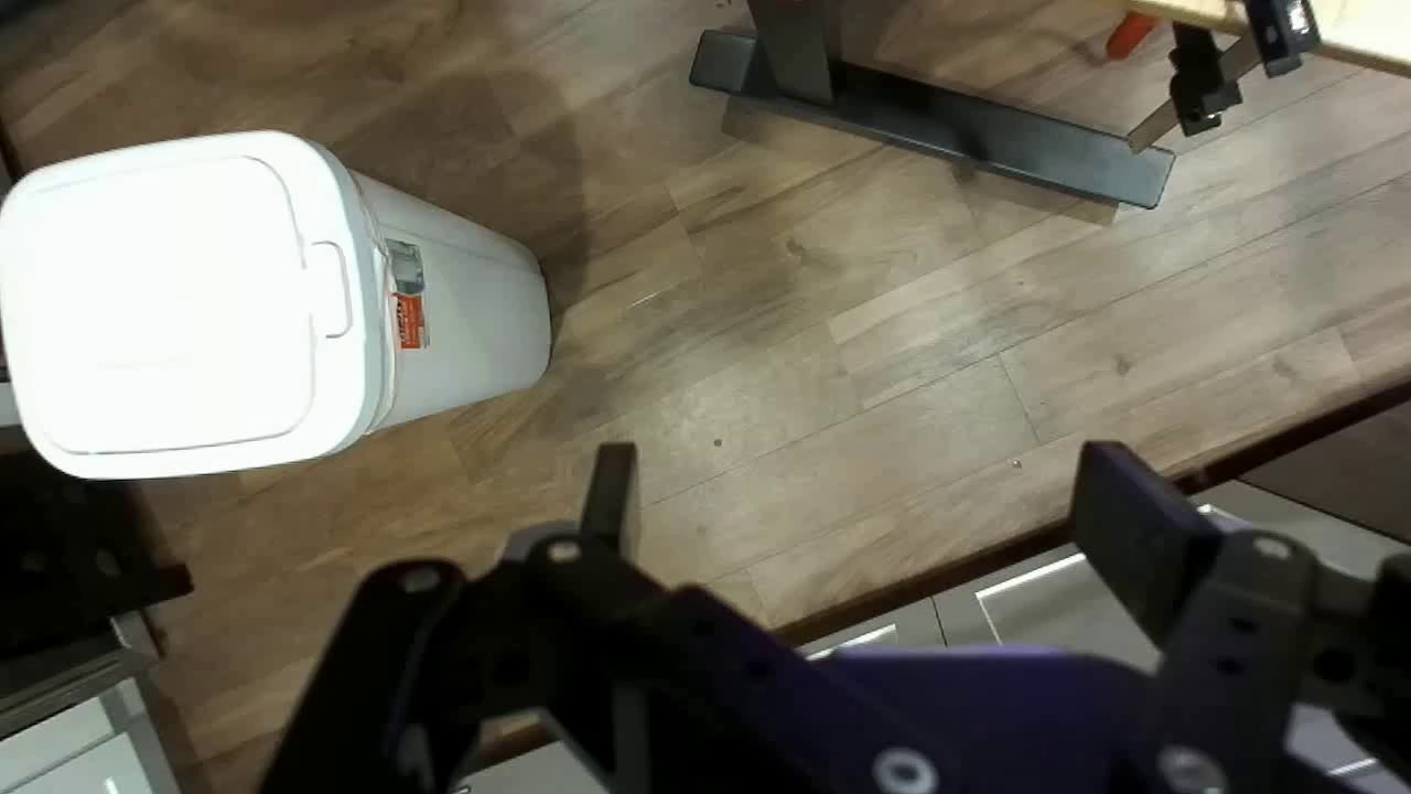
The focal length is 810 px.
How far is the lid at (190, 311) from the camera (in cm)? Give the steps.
Real size ≈ 31.9 cm
Endpoints: (169, 143), (210, 470)
Size in the image = √((210 - 169)² + (470 - 143)²) = 330 px
Distance = focal length × real size / size in the image = 810 × 31.9 / 330 = 78.3 cm
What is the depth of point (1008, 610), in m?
1.068
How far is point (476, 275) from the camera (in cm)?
101.9
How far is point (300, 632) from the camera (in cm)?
146.9
